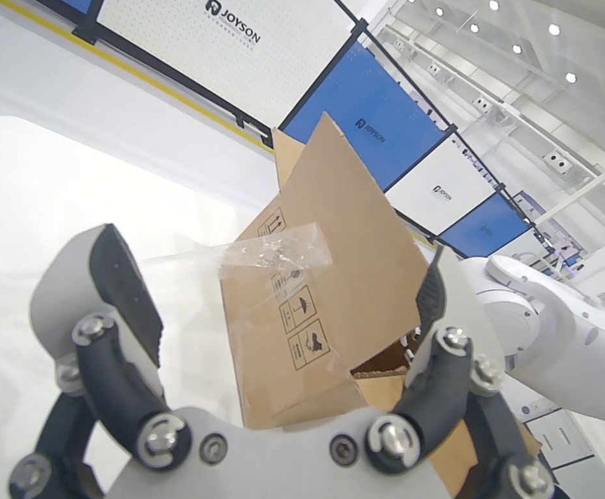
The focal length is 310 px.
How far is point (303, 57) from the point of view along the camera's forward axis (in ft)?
7.321

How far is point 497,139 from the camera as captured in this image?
5.589 meters

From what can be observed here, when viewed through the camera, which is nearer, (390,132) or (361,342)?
(361,342)

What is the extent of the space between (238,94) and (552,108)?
20.810 ft

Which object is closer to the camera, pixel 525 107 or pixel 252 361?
pixel 252 361

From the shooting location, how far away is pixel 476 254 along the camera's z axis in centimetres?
480.8

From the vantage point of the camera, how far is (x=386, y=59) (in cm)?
241.0

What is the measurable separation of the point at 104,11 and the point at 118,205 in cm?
211.9

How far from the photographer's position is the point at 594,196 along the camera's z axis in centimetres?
563.8

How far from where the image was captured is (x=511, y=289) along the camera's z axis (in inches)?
12.63

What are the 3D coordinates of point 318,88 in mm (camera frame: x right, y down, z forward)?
(138, -1314, 2450)

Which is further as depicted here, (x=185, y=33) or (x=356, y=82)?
(x=356, y=82)

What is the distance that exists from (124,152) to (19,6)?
1.137m

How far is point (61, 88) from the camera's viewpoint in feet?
4.346

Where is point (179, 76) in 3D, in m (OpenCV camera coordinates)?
(-0.891, -1.259, 2.090)

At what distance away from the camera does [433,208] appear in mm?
3837

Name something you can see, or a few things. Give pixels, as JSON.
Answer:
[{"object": "box", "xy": [348, 252]}]

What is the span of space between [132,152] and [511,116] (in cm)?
635.5
